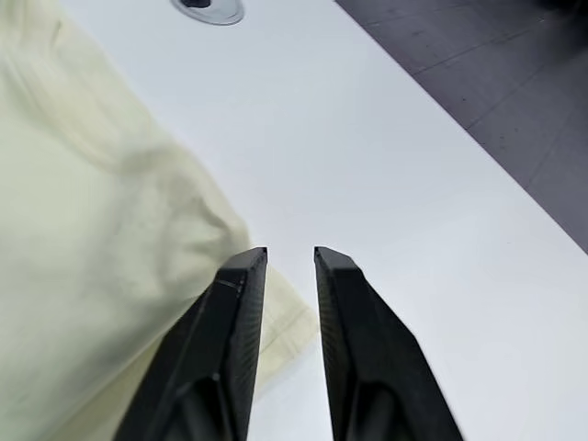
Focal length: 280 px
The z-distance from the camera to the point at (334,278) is seven centimetres.
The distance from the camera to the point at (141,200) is fourteen centimetres.
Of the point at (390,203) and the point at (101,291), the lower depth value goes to the point at (101,291).
